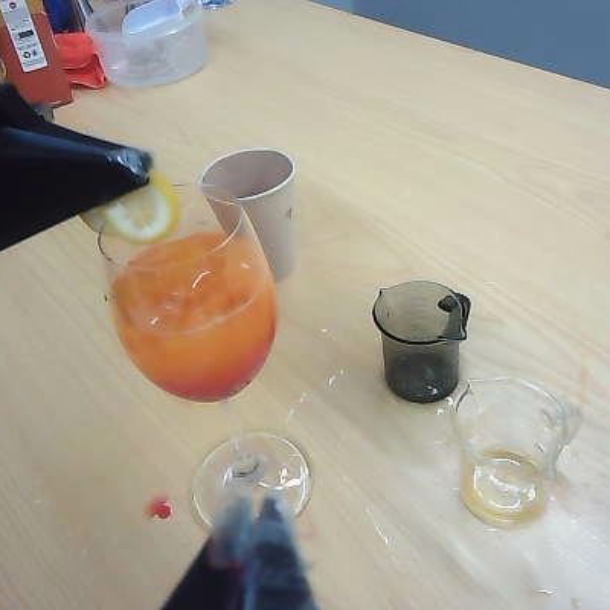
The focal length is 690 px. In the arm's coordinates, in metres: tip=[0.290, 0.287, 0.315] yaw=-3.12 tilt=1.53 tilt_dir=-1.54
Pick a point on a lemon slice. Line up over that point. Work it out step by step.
Lemon slice: at (141, 217)
Where the gripper would land: below the image
Error right in the image ≈ -0.086 m
Error up in the image ≈ 0.211 m
Image right, in the arm's axes = (cos(yaw), sin(yaw)) = (cos(-3.12), sin(-3.12)) = (-1.000, -0.022)
Image up, in the arm's axes = (-sin(yaw), cos(yaw)) = (0.022, -1.000)
Move = error right × image right + error up × image up = -0.086 × (-1.000, -0.022) + 0.211 × (0.022, -1.000) = (0.091, -0.209) m
Target = tip + move = (0.290, 0.287) + (0.091, -0.209) = (0.381, 0.078) m
Length of the move = √(0.091² + (-0.209)²) = 0.228 m
Already lined up (within 0.02 m)? 0.228 ≥ 0.02, so no
